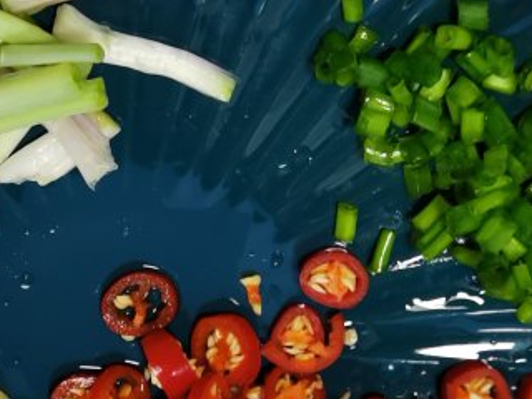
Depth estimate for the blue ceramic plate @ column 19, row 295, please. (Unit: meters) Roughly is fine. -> 0.31 meters.
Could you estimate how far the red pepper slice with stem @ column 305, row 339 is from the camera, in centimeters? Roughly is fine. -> 31 centimeters.
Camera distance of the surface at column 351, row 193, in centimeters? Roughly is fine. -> 31 centimeters.
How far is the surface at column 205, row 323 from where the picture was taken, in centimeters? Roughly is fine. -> 32 centimeters.
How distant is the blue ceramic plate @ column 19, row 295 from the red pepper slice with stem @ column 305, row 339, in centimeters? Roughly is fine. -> 6 centimeters.
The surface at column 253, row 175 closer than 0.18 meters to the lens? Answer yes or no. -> No.
